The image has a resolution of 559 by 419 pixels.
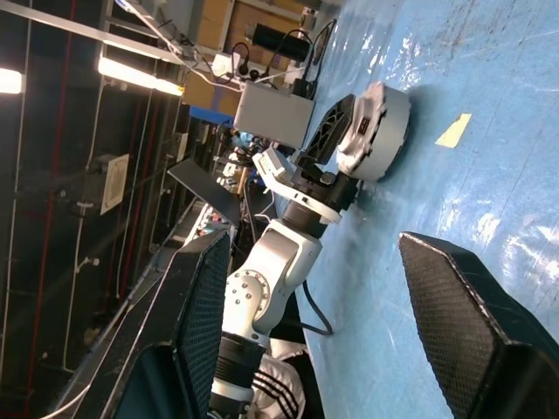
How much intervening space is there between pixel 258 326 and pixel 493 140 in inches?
9.47

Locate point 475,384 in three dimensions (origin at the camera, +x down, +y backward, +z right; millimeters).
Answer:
(33, -65, 38)

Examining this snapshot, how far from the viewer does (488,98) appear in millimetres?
206

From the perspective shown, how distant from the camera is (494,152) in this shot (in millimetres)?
188

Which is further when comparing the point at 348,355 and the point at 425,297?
the point at 348,355

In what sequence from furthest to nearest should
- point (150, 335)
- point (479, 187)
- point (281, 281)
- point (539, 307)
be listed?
point (281, 281), point (479, 187), point (539, 307), point (150, 335)

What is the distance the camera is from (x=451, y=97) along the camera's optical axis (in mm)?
247

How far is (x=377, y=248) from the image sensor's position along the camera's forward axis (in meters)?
0.289

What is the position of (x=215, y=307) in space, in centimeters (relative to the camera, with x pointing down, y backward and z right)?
(2.3, -8.3, -1.4)

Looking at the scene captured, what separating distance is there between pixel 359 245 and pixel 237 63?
0.885 metres

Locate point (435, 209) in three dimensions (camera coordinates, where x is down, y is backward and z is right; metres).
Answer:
(-0.001, -0.227, 0.107)

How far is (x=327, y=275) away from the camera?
387 millimetres

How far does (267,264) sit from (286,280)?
2.5 centimetres

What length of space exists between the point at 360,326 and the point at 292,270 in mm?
83

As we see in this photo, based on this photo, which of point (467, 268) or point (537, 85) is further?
point (537, 85)

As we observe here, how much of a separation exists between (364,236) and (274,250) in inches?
3.42

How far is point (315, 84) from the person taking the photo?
0.822 m

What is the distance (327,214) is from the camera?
0.330m

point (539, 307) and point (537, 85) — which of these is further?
point (537, 85)

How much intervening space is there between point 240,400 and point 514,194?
0.874ft

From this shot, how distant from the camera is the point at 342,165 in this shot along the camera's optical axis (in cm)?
32.4

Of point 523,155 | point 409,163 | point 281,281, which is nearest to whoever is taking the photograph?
point 523,155

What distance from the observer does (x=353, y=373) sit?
272 mm
